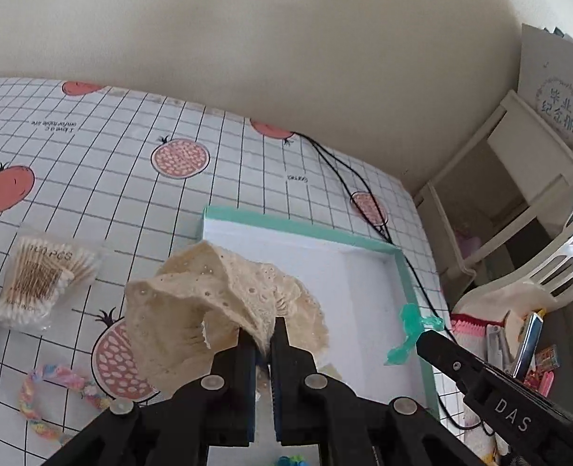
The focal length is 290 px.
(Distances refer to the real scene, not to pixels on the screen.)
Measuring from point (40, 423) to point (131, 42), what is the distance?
47.8 cm

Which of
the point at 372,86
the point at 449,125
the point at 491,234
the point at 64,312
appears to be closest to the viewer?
the point at 64,312

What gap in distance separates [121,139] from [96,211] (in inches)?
4.23

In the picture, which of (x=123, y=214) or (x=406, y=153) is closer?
(x=123, y=214)

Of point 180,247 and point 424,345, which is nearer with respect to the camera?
point 424,345

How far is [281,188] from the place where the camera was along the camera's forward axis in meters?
0.34

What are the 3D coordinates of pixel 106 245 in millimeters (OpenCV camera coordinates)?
(-149, 9, 208)

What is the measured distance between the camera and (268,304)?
112 millimetres

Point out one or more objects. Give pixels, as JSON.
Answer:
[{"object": "cream lace cloth scrunchie", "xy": [221, 305]}]

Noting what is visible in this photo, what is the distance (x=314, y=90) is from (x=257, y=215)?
284 mm

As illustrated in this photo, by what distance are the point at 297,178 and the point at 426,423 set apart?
333mm

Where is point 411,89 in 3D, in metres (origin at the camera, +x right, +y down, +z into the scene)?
(0.216, -0.244, 0.418)

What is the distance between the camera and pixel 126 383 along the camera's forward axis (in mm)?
158

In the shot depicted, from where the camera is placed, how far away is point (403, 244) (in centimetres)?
39.3

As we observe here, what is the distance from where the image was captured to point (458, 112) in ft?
1.44

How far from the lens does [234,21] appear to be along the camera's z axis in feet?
1.09

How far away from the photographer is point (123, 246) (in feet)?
0.70

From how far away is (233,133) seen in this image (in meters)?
0.37
